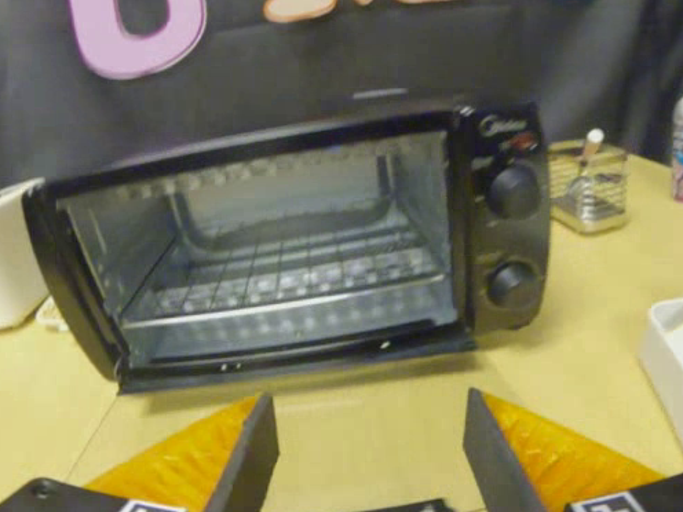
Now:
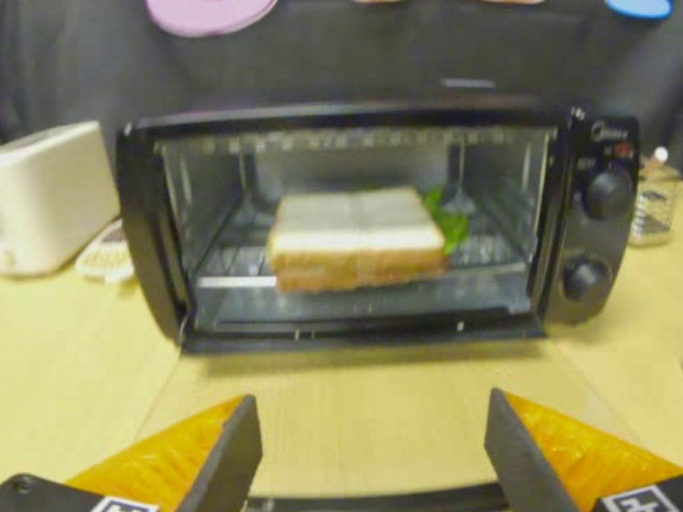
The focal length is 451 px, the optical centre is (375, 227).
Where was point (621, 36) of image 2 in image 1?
[556, 19]
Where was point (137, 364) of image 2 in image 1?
[90, 405]
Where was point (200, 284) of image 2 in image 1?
[128, 327]
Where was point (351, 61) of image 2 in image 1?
[282, 83]
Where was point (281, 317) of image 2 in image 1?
[209, 351]
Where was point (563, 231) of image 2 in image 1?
[474, 236]
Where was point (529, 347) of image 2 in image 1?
[464, 358]
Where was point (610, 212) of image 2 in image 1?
[519, 210]
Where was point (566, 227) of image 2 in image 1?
[475, 232]
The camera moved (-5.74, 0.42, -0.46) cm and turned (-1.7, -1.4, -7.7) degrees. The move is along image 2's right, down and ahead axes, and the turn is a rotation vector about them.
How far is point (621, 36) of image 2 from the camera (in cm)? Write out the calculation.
Same point in image 1: (556, 19)
Lens distortion: too large to triangulate
Depth by eye: about 67.7 cm
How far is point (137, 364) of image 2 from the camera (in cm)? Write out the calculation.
Same point in image 1: (90, 405)
Lens distortion: too large to triangulate
Depth by eye: about 30.6 cm
